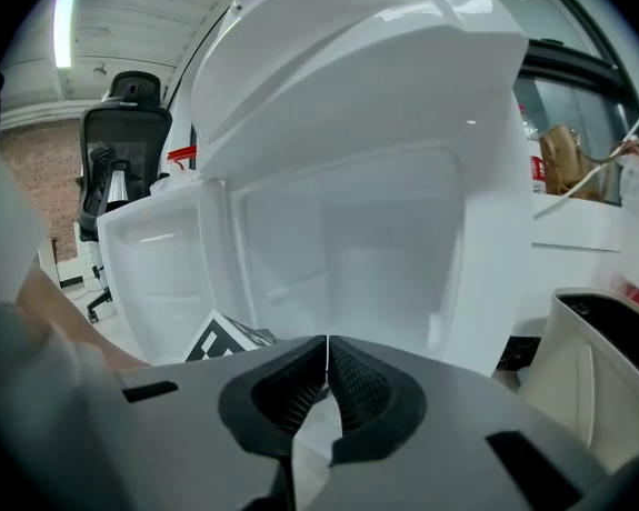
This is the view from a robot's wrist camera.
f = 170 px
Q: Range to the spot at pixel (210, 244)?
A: Approximately 21.5 cm.
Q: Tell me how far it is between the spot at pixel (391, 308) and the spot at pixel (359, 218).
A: ~16.5 cm
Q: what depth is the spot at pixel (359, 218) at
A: I'd estimate 27.6 cm.
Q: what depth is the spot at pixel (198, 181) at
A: I'd estimate 19.6 cm.
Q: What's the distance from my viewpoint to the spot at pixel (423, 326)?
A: Around 22.7 cm.
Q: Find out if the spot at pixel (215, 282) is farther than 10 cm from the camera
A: yep
